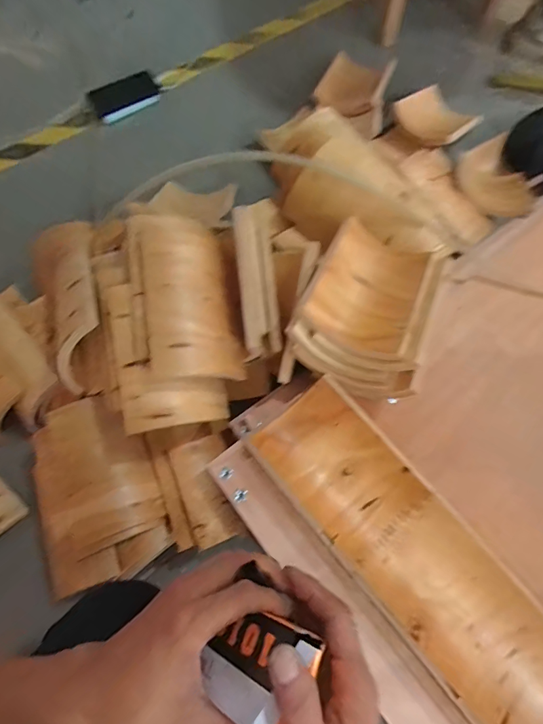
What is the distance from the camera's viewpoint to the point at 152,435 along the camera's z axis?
59.0 cm

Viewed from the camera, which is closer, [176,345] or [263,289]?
[176,345]

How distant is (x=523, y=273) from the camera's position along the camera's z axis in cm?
64.6

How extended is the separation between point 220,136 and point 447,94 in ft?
1.963

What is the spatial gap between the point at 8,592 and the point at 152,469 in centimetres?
32.2

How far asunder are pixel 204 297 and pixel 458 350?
374mm

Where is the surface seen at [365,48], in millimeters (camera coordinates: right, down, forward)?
(254, -844, 1082)

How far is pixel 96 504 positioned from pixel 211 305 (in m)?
0.312

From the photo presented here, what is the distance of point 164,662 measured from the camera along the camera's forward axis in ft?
0.816

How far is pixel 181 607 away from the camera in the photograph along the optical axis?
0.862 feet

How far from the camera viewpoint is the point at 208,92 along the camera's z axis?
99.3 cm

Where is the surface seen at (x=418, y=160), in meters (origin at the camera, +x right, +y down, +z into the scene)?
(0.264, -0.360, 0.720)

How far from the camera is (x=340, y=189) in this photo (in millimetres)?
613

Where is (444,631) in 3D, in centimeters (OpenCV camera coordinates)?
(20.2, 31.3, 46.7)

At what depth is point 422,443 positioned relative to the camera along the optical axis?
1.811ft

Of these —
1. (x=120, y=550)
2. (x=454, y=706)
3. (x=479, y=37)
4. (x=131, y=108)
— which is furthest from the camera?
(x=479, y=37)

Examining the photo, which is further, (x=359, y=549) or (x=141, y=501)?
(x=141, y=501)

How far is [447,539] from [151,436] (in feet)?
1.372

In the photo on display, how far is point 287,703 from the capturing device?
0.720 feet

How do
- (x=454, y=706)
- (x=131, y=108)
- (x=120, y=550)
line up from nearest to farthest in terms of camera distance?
(x=454, y=706), (x=120, y=550), (x=131, y=108)

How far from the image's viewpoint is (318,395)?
533 millimetres

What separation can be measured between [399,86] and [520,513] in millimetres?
1027

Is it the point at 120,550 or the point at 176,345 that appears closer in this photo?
the point at 176,345
